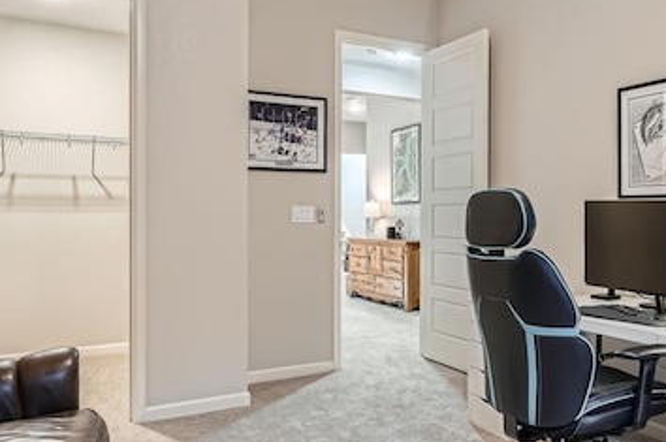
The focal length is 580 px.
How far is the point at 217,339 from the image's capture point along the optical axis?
356 cm

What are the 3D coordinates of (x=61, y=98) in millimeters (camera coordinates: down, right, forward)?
(-985, -2145, 4986)

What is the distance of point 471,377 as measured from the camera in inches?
128

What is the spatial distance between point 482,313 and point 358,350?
293 cm

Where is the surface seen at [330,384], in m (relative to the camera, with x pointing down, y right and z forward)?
(1.11, 0.00, 4.01)

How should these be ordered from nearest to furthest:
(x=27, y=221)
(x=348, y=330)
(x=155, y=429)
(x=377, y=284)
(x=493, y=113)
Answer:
(x=155, y=429)
(x=493, y=113)
(x=27, y=221)
(x=348, y=330)
(x=377, y=284)

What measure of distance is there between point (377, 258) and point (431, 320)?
2880mm

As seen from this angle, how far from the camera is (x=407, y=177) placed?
7712mm

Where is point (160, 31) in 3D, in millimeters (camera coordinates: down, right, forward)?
(-1059, -938, 3377)

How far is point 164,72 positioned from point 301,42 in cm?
116

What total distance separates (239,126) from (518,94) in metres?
1.82

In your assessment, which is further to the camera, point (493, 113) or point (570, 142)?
point (493, 113)

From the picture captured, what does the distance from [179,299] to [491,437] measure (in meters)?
1.87

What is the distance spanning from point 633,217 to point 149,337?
2621mm

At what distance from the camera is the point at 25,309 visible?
4902 mm

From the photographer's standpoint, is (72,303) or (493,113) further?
(72,303)

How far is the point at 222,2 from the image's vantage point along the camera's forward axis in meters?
3.51

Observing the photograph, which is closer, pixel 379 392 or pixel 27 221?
pixel 379 392

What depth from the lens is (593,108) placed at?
320cm

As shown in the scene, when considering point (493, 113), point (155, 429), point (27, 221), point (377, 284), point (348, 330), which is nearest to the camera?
point (155, 429)

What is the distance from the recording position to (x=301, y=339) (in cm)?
426

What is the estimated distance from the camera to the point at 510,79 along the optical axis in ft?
12.6

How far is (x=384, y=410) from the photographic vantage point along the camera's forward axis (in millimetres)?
3438
